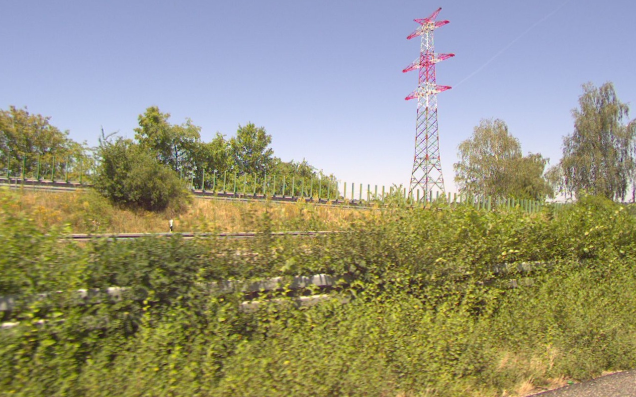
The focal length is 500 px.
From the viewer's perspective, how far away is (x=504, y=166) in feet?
170

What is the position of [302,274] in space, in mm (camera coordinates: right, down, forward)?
(-145, 673, 4583)

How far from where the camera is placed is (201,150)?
37.6 m

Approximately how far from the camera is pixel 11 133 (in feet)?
103

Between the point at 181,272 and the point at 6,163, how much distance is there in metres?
32.8

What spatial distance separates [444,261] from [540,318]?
103cm

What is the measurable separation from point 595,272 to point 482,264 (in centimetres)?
178

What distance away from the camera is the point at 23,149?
31.4 meters

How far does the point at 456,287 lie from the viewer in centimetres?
510

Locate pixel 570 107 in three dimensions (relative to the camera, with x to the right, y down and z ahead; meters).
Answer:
(26.87, -9.34, 53.07)

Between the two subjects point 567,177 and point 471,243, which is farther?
point 567,177

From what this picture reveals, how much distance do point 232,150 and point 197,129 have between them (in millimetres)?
5726

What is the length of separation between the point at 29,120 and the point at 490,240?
34135 millimetres

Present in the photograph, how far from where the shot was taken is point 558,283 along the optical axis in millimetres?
5739

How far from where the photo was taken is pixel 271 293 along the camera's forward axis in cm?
416

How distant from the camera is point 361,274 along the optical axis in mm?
4830

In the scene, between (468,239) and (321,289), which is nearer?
(321,289)

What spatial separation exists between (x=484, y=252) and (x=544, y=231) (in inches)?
61.7

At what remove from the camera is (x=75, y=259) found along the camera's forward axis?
3.86 m

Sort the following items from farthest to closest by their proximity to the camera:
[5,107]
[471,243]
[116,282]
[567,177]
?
[567,177]
[5,107]
[471,243]
[116,282]

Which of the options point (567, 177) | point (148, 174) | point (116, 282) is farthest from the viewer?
point (567, 177)

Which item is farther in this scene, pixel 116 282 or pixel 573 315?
pixel 573 315

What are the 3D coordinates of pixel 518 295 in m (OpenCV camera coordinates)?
(2.17, 1.01, 5.39)
